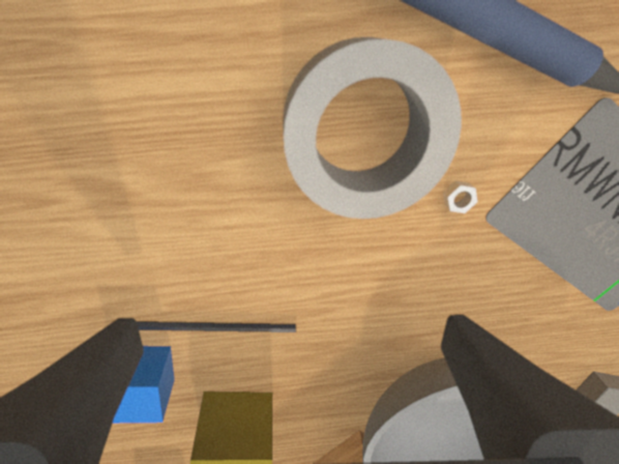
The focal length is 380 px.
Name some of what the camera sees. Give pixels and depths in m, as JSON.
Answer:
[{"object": "cube", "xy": [234, 428], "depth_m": 0.162}, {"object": "nut", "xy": [465, 201], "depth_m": 0.136}, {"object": "block", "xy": [148, 388], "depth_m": 0.143}, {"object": "card", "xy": [573, 206], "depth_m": 0.143}, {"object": "bowl", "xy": [424, 424], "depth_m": 0.195}, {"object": "marker", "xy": [527, 40], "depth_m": 0.103}]

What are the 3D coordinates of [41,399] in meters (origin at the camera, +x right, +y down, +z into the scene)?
(-0.065, 0.041, 0.093)

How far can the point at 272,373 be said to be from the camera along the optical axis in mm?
174

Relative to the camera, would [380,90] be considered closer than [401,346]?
Yes

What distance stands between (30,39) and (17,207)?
54mm

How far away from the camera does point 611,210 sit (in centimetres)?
14.5

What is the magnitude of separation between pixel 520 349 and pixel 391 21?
0.155 meters

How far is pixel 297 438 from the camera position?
0.652 feet

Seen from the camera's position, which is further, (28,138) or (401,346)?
(401,346)

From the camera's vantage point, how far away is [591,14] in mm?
112

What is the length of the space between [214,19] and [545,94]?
0.104m

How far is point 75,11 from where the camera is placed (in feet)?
0.335

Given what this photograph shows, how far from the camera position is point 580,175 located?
13.7 centimetres

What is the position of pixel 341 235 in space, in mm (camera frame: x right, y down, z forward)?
(12, 1, 142)

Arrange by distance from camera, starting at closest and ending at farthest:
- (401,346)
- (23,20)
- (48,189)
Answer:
1. (23,20)
2. (48,189)
3. (401,346)

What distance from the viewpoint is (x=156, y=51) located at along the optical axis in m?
0.108

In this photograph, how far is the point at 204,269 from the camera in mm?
144

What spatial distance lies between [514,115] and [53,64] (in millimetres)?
140
